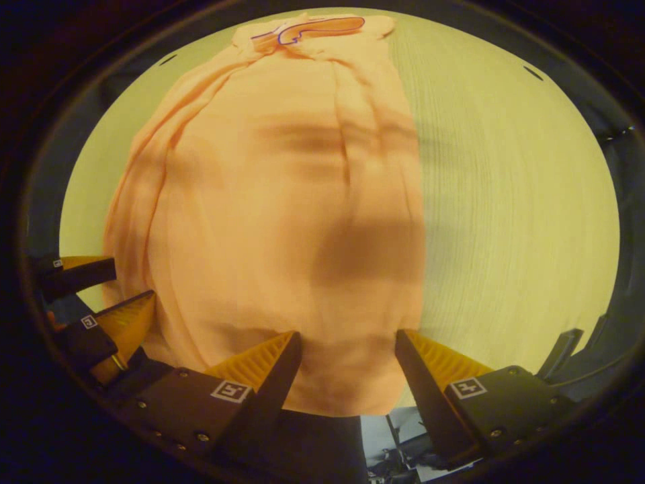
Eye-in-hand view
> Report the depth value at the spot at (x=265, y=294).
13.1 centimetres
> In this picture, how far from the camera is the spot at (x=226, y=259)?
13.4 centimetres
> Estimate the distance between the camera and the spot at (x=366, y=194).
12.6 centimetres
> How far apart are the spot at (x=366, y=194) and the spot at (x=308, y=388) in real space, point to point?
16.7 centimetres
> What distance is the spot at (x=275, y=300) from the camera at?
13.1 centimetres
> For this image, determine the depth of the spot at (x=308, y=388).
13.1 centimetres
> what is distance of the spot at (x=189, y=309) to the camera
13.7 centimetres
